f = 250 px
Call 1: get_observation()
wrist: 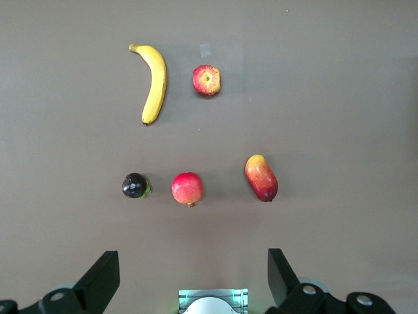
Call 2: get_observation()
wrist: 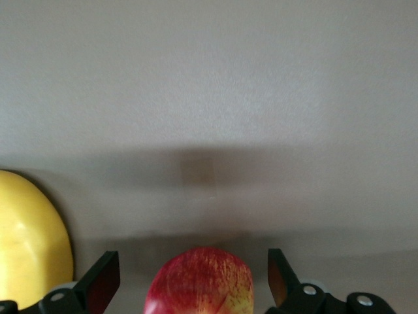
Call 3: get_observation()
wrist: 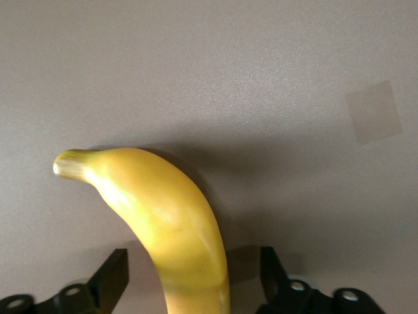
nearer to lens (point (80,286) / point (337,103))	point (80,286)
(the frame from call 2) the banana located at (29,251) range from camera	16 cm
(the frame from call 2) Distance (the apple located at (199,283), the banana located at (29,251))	11 cm
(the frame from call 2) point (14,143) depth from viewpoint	19 cm
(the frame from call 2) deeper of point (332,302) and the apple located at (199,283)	the apple located at (199,283)
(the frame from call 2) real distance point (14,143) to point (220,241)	17 cm
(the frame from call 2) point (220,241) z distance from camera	19 cm
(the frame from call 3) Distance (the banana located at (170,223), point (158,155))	4 cm
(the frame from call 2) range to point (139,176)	19 cm
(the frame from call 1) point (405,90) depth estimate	62 cm
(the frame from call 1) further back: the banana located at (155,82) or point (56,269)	point (56,269)
